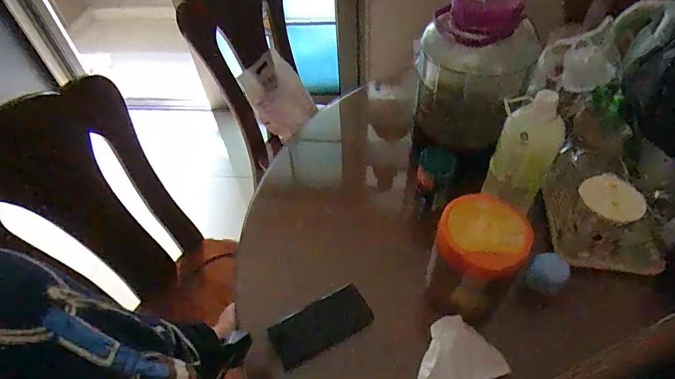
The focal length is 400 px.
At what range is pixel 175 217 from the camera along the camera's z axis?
45.32 inches

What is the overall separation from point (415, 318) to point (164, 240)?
2.502ft

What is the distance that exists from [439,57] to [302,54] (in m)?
1.370

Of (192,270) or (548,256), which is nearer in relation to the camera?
(548,256)

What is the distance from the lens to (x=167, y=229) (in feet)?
3.727

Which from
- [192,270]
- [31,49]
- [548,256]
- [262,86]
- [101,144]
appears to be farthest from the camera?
[31,49]

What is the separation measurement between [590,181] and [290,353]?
57.0 cm

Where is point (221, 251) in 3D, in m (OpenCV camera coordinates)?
(-0.356, 0.190, 1.234)

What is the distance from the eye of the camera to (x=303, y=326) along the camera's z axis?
684mm

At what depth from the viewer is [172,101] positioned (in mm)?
2478

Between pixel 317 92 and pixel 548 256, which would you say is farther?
pixel 317 92

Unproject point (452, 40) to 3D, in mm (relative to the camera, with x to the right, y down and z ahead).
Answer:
(205, -267, 715)

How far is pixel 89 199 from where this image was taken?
1.011m

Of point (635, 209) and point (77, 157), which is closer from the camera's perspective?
point (635, 209)

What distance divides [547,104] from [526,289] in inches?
12.46

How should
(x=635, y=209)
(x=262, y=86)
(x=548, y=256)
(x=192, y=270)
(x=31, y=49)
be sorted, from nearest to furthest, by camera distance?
(x=635, y=209) → (x=548, y=256) → (x=192, y=270) → (x=262, y=86) → (x=31, y=49)

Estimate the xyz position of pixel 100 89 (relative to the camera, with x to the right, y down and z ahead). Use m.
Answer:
(-0.521, -0.220, 0.880)

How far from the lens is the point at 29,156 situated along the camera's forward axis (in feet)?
3.171

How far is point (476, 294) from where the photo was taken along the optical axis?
0.615 meters

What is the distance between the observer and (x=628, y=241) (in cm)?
69.3

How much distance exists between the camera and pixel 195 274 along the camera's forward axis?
1.222 meters

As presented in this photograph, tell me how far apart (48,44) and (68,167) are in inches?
50.68

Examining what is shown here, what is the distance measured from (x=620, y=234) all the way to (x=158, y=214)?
3.567 feet
